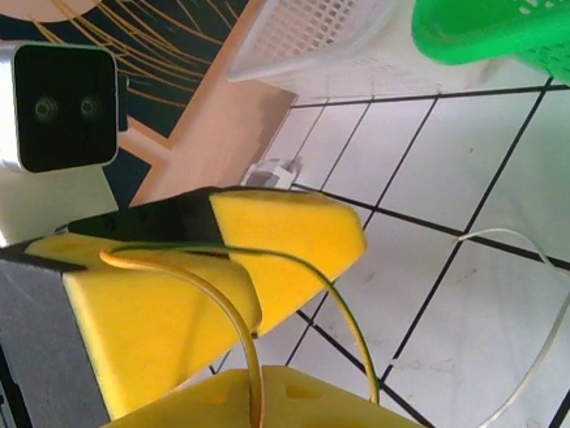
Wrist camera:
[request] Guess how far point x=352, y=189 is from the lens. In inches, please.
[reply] ~17.5 in
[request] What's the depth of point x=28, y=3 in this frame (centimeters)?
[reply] ~62.3 cm
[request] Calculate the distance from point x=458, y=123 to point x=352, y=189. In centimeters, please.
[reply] ~10.8 cm
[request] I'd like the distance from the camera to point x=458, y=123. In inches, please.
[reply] ~14.5 in
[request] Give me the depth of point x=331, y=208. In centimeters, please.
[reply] ~17.4 cm
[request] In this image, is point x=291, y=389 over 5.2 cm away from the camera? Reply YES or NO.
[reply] YES
